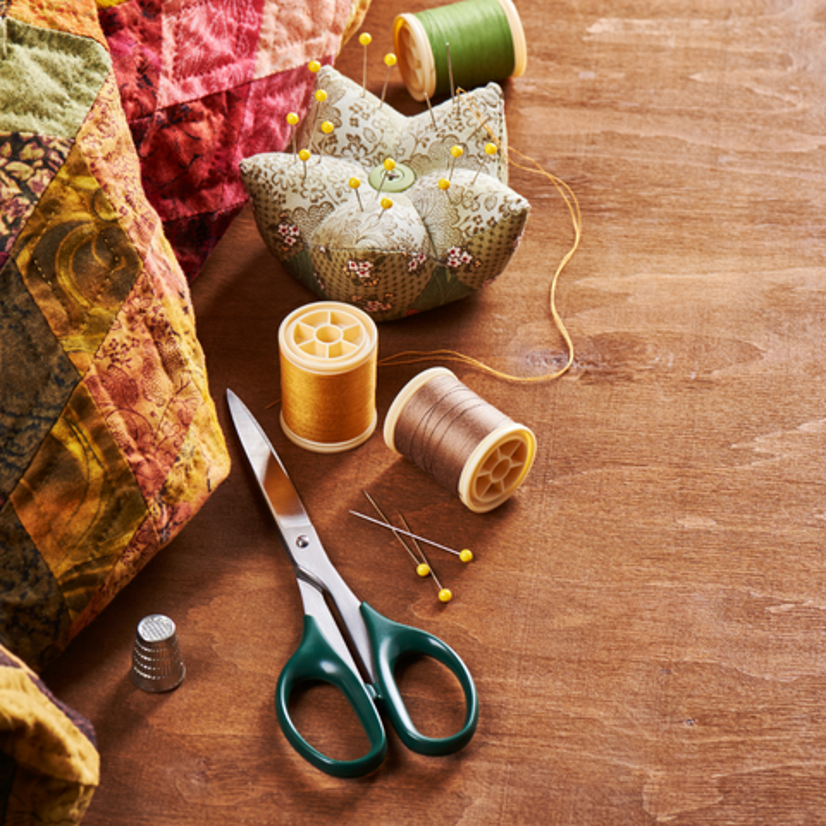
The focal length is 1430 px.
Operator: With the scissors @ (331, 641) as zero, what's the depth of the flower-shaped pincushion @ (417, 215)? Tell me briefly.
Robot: About 78 millimetres further away.
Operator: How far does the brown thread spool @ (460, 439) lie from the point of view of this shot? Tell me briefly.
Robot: Around 502 millimetres.
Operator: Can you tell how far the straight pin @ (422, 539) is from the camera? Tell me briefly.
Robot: I'd estimate 505 millimetres.
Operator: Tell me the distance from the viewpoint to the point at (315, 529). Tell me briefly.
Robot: Roughly 505 millimetres.
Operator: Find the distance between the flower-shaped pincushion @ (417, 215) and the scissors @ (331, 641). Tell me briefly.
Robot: Approximately 171 millimetres.
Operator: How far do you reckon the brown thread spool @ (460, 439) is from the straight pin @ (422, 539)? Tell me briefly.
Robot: Straight line: 38 millimetres.
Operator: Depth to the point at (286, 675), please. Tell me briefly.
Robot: 458 millimetres.
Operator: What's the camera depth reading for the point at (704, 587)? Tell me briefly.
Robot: Maybe 496 millimetres.
